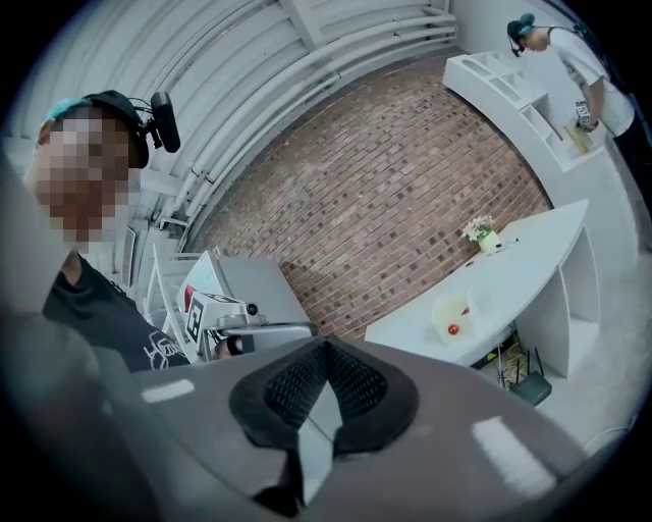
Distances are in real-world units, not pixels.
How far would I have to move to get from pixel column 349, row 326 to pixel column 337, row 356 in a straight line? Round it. 101 cm
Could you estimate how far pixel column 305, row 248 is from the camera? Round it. 111 cm
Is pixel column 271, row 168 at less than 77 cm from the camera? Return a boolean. false
